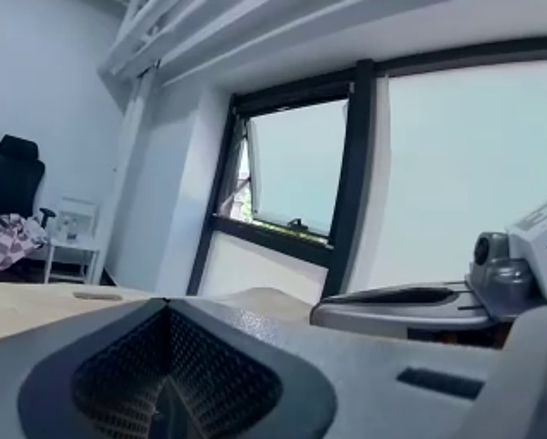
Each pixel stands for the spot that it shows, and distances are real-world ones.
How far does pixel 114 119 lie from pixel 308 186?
6.079 feet

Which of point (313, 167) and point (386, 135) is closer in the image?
point (386, 135)

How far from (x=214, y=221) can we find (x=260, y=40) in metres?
1.151

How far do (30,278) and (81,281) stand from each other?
455 millimetres

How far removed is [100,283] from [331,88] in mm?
2349

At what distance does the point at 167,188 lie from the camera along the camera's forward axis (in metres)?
1.632

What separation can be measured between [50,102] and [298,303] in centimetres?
234.3

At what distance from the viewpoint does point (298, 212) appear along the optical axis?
5.640 ft

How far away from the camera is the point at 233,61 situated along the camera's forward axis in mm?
1374

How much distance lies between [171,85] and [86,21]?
113.2 cm

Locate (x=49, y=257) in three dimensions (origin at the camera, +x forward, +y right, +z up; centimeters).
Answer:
(144.4, -158.7, -35.7)

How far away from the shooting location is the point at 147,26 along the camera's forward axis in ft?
3.904

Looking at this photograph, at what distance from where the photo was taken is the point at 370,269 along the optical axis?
1221 mm

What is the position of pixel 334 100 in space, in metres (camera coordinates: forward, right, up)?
(1.331, 0.345, 0.596)

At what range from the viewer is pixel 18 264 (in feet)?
4.780

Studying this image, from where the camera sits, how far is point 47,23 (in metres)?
1.258

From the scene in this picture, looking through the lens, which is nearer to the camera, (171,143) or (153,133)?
(171,143)

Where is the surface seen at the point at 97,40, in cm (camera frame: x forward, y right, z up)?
(166.4, -152.3, 167.9)

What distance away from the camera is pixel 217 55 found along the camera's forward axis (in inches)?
58.52

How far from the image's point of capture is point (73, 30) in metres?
1.461

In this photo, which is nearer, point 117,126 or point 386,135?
point 386,135
